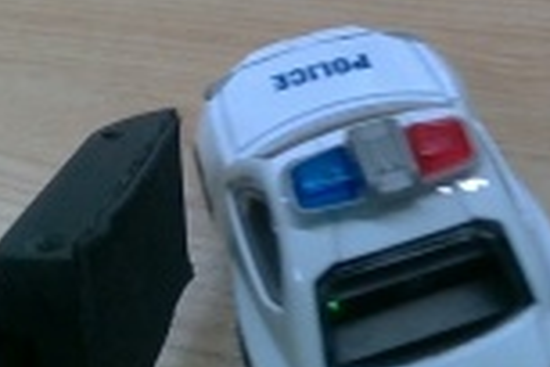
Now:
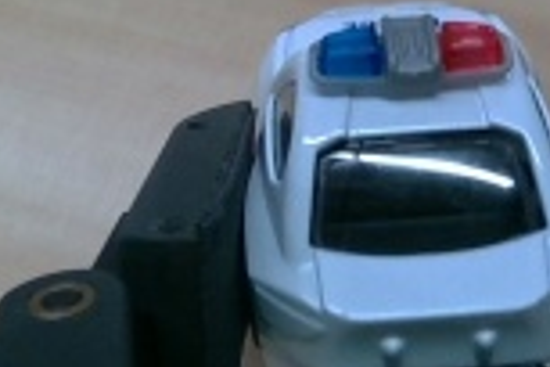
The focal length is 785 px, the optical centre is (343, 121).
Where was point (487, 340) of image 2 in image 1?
moved
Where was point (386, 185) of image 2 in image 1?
moved
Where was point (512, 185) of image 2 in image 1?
moved
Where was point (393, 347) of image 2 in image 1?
moved
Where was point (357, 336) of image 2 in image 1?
moved
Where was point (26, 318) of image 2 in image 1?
on the gripper
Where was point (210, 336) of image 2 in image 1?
on the gripper
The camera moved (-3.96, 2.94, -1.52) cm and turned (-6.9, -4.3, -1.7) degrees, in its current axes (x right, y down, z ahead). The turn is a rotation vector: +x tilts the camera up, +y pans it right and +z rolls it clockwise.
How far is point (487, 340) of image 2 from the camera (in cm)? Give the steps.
Same point in image 1: it moved, so can't triangulate
Depth: about 7.5 cm
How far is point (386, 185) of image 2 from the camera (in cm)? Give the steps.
Same point in image 1: it moved, so can't triangulate
Depth: about 8.2 cm
